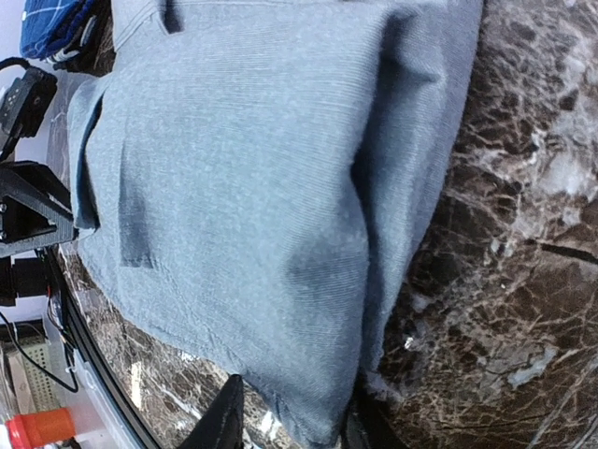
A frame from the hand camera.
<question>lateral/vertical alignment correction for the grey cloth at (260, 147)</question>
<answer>0.3 in left, 2.9 in up</answer>
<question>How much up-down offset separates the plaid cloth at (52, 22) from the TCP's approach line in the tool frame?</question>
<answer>7.3 in up</answer>
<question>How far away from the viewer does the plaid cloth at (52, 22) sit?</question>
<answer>9.2 in</answer>
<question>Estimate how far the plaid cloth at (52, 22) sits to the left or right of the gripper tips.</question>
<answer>10.3 in left</answer>
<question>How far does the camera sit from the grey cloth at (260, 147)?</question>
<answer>2.7 in</answer>
